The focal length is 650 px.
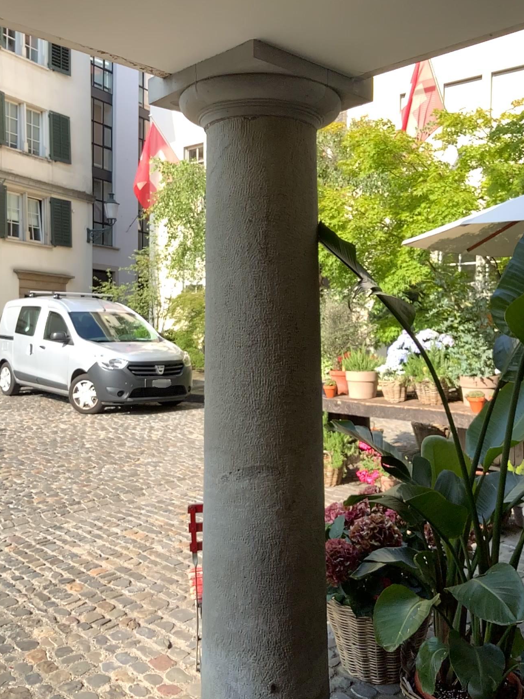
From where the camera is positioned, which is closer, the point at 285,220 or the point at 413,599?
the point at 413,599

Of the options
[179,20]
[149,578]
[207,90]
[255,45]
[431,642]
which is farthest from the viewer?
[149,578]

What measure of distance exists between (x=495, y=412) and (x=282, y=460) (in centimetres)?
79

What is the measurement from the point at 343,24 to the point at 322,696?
1.90 meters

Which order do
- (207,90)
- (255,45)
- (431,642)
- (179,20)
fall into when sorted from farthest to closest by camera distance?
(431,642)
(207,90)
(255,45)
(179,20)

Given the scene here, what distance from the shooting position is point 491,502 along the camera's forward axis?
2.02m

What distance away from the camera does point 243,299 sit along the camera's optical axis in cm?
187

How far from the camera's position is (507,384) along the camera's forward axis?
85.8 inches

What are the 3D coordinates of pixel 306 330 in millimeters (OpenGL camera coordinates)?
(134, 57, -1924)

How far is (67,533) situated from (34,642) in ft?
4.71

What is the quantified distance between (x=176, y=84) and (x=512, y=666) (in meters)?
1.98

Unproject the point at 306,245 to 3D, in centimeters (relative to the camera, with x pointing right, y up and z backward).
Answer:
(13, 31, -192)

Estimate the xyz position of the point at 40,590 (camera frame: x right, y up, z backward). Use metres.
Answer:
(-1.20, -1.31, -3.53)

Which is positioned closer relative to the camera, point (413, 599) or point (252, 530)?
point (413, 599)

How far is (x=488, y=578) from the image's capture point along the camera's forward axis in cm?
174

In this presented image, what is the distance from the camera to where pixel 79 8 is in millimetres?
1508

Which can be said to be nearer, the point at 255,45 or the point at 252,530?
the point at 255,45

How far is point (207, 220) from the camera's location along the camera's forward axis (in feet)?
6.38

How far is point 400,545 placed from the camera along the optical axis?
2.35 metres

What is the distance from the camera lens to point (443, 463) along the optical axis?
6.92 feet

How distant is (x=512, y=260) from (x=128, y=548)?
3.08 metres

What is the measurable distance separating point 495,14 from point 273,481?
1317mm

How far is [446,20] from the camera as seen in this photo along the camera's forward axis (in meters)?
1.54
